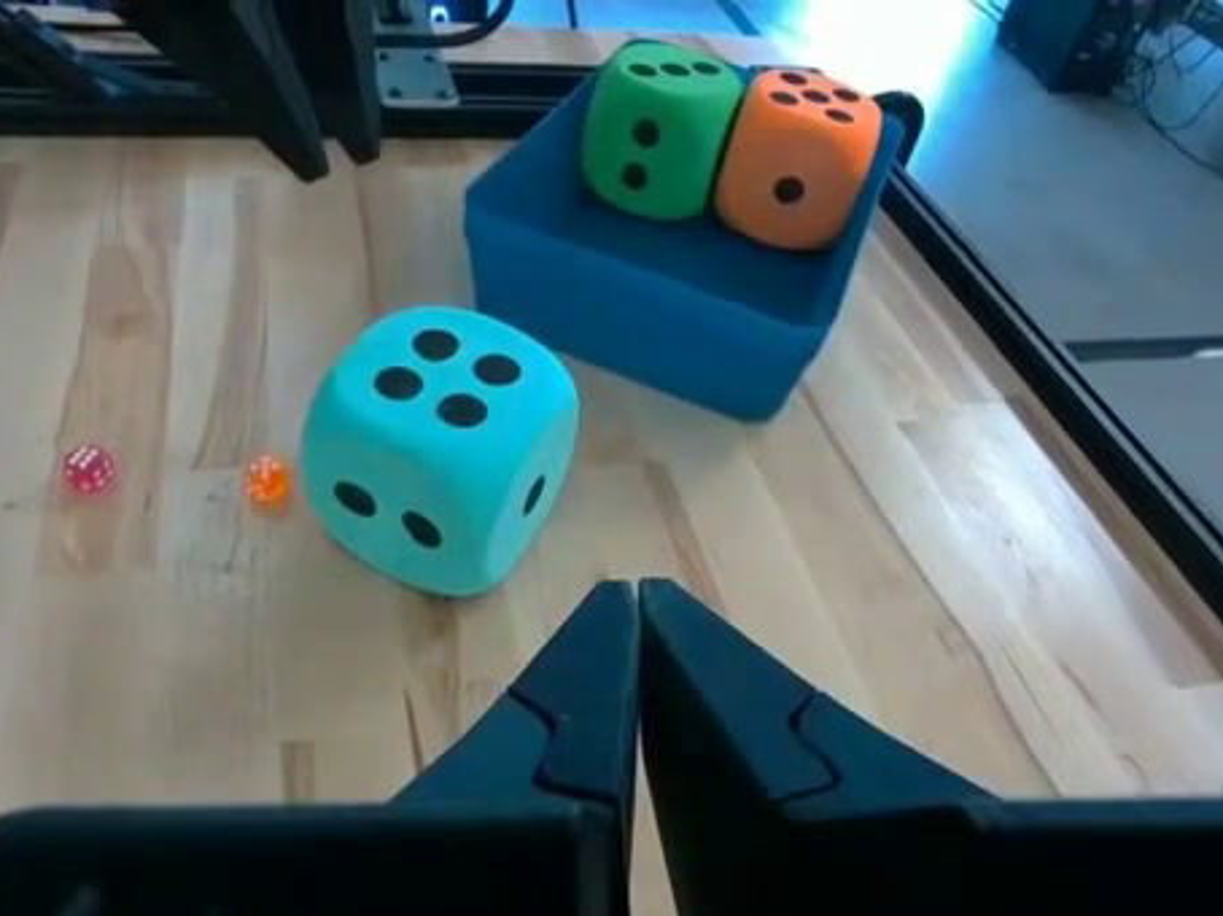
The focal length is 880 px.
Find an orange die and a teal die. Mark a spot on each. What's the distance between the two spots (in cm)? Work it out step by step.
Orange die: at (804, 138), depth ≈ 48.7 cm
Teal die: at (445, 408), depth ≈ 30.2 cm
Offset across the image ≈ 23.9 cm
Depth offset = 48.7 − 30.2 = 18.5 cm
Total distance = √(offset across the image² + depth offset²) = √(23.9² + 18.5²) = 30.2 cm
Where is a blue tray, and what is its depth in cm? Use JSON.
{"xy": [690, 308], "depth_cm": 39.2}
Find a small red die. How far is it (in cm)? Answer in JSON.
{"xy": [92, 470], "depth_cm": 35.4}
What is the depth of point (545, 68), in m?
0.64
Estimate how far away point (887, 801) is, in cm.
5.9
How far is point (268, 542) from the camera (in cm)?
35.1
